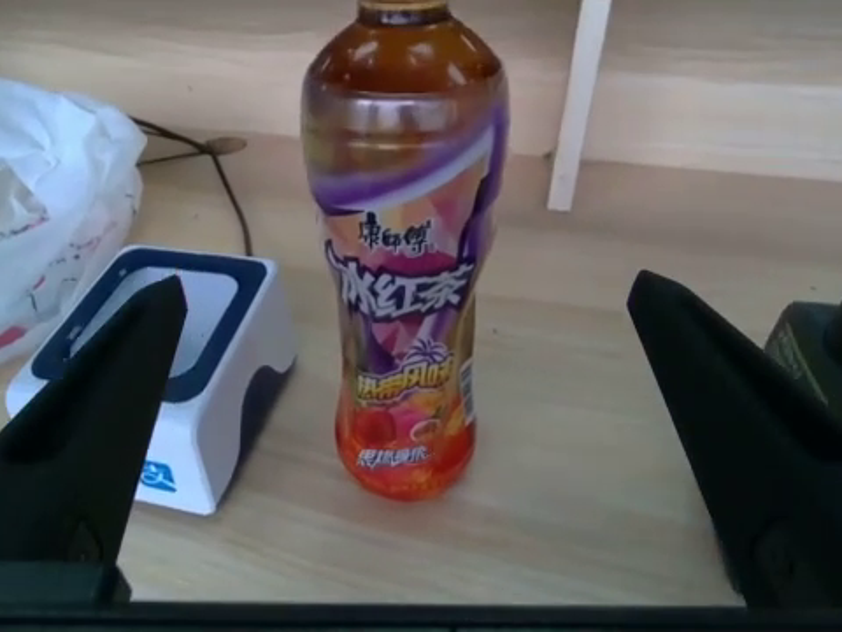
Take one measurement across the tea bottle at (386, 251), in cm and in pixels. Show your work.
Physical span: about 5.2 cm
Endpoints: (323, 251), (488, 251)
Apparent span = 488 - 323 = 165 px
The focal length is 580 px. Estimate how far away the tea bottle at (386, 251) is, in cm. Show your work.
Depth = focal length * physical span / apparent span = 580 * 5.2 / 165 = 18.3 cm
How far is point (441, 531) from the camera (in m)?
0.245
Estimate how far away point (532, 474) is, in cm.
26.3
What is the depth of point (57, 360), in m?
0.256
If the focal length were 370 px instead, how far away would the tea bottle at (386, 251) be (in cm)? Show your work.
Depth = focal length * physical span / apparent span = 370 * 5.2 / 165 = 11.7 cm
